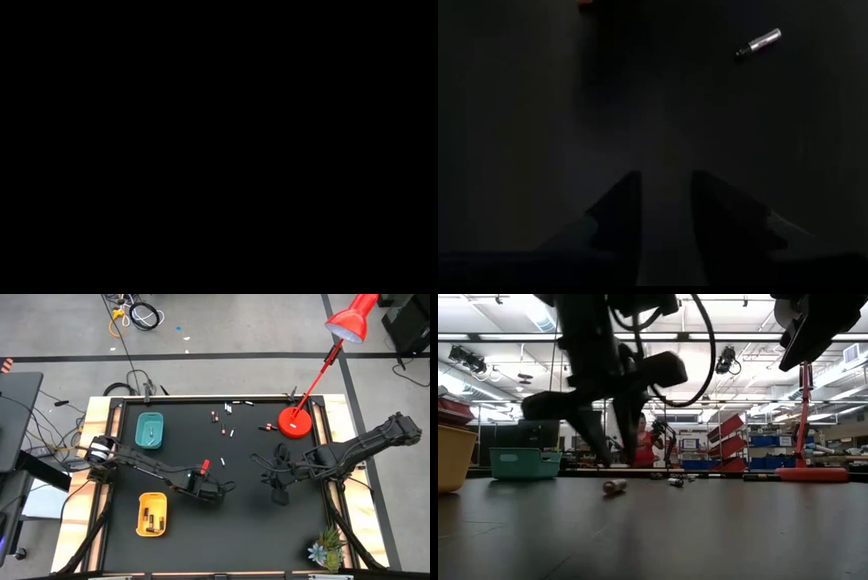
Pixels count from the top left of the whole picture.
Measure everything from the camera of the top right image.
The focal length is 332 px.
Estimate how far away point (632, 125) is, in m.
0.276
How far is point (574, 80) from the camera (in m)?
0.292
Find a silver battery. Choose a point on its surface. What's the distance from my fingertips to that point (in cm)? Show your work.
Where the fingertips would meet: pixel (665, 181), depth ≈ 10.9 cm
Silver battery: pixel (760, 42), depth ≈ 28.3 cm
Ahead = object depth - fingertip depth = 28.3 - 10.9 = 17.4 cm
Right of the fingertips ≈ 9.9 cm
Down from the fingertips ≈ -9.0 cm
Distance = √(ahead² + right² + down²) = √(17.4² + 9.9² + (-9.0)²) = 21.9 cm
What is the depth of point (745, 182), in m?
0.256
